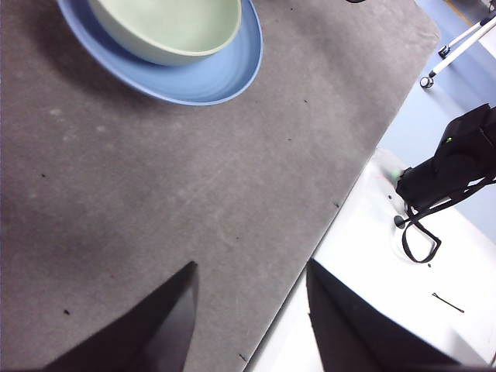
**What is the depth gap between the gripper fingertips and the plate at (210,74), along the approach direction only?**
31.0 centimeters.

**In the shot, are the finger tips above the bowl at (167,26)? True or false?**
False.

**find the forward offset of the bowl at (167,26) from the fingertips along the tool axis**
33.7 centimeters.

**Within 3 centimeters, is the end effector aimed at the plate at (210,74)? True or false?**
False.

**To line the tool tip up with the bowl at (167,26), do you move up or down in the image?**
Up.

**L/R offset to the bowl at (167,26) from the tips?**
Left by 10.0 centimeters.

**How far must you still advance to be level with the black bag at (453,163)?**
30.1 centimeters.

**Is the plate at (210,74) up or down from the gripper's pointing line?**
Up.

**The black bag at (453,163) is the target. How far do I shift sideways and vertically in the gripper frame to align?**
Right by 23.8 centimeters, down by 5.1 centimeters.

